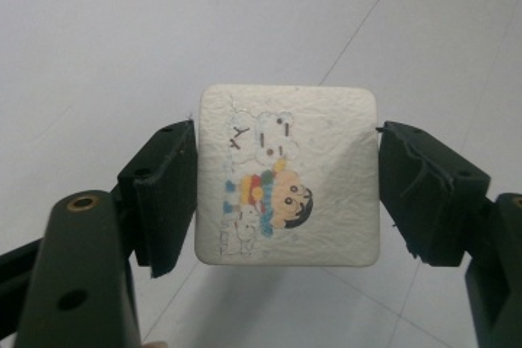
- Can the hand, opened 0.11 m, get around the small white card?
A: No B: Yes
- B
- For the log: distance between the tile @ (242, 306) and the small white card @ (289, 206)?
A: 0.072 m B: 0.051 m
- A
